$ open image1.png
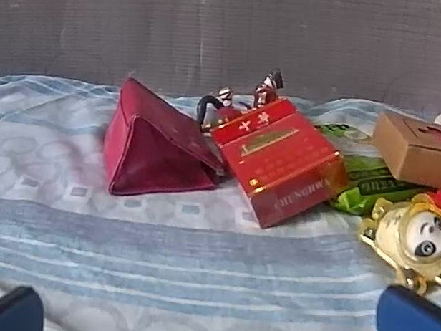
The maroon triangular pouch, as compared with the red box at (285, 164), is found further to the left in the image.
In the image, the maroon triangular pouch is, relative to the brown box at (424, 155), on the left.
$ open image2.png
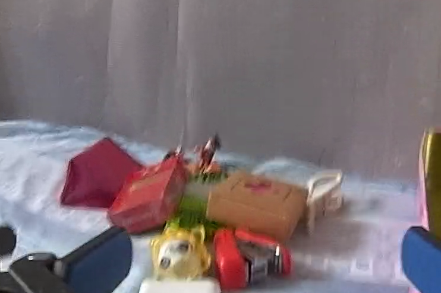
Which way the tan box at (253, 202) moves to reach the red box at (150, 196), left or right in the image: left.
